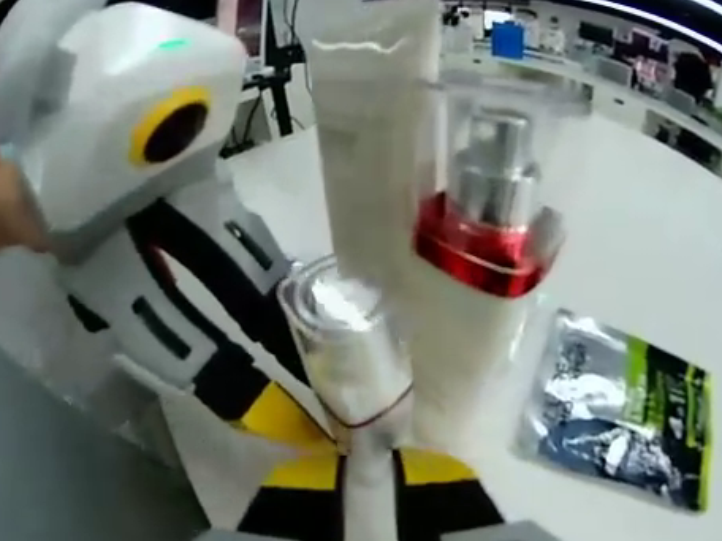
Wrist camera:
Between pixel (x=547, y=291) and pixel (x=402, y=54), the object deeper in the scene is pixel (x=547, y=291).
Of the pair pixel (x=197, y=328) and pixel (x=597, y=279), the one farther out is pixel (x=597, y=279).
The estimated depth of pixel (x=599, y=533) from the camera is 96 millimeters.
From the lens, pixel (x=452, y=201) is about 83 millimeters away.
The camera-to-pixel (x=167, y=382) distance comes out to 92 millimeters.
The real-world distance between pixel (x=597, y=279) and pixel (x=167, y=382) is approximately 305 millimeters.
